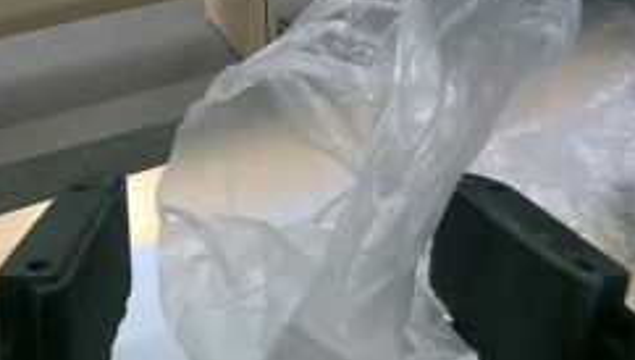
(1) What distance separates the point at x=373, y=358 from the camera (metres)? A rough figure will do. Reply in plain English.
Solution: From the viewpoint of this photo, the point at x=373, y=358 is 0.1 metres away.
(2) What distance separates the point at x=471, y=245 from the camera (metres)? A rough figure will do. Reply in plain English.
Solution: From the viewpoint of this photo, the point at x=471, y=245 is 0.1 metres away.
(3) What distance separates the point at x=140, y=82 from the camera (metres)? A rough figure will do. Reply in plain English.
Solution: From the viewpoint of this photo, the point at x=140, y=82 is 1.8 metres away.
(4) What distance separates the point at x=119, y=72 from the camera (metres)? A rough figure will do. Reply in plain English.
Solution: From the viewpoint of this photo, the point at x=119, y=72 is 1.9 metres away.
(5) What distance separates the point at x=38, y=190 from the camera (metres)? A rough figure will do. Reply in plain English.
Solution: From the viewpoint of this photo, the point at x=38, y=190 is 1.4 metres away.
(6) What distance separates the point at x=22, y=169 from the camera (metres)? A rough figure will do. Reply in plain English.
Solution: From the viewpoint of this photo, the point at x=22, y=169 is 1.5 metres away.
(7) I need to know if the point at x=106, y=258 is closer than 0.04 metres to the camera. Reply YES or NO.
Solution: NO
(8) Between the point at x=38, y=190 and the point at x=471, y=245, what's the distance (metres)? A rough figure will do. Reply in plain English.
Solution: distance from the point at x=38, y=190 to the point at x=471, y=245 is roughly 1.5 metres
